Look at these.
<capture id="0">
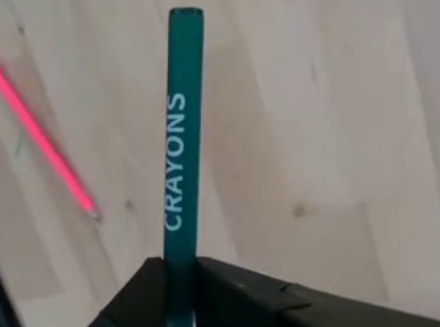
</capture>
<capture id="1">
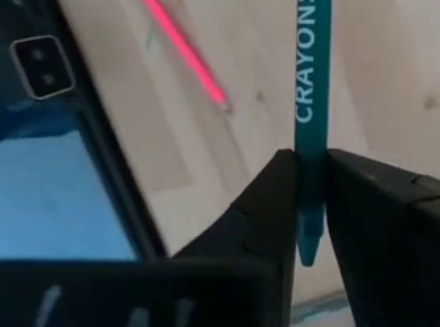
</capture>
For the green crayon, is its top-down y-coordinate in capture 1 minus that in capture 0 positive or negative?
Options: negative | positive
negative
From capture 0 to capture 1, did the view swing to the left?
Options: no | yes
yes
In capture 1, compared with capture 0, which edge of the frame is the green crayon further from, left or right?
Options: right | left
left
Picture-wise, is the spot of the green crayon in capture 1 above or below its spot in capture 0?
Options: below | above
above
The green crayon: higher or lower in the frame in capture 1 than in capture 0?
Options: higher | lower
higher
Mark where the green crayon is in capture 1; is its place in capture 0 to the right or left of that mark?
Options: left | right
left
